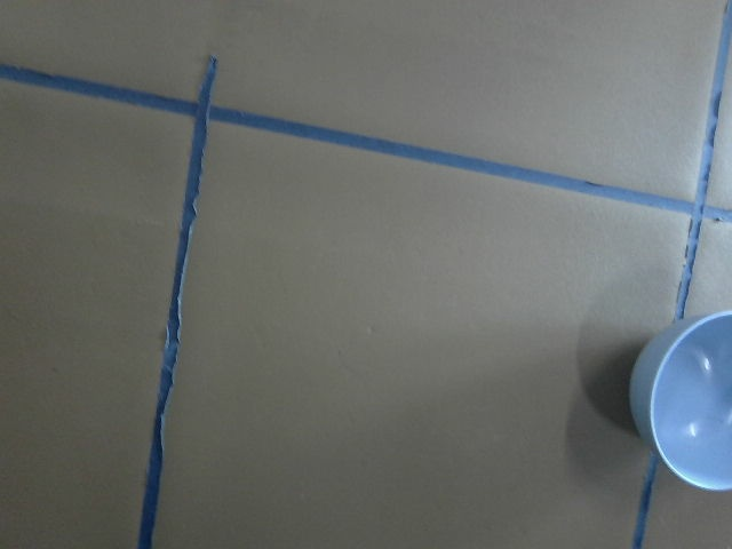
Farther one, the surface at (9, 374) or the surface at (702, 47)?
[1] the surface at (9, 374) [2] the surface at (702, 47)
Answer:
2
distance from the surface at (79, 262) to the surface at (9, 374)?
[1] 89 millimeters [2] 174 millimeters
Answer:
1
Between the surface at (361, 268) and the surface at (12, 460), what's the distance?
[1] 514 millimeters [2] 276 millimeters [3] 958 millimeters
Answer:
2
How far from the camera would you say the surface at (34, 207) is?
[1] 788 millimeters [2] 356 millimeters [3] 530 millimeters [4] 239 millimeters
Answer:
2
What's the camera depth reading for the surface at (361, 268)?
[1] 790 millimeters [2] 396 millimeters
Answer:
2
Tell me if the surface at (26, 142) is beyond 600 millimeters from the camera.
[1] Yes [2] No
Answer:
2
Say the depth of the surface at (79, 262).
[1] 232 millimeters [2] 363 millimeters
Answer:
2
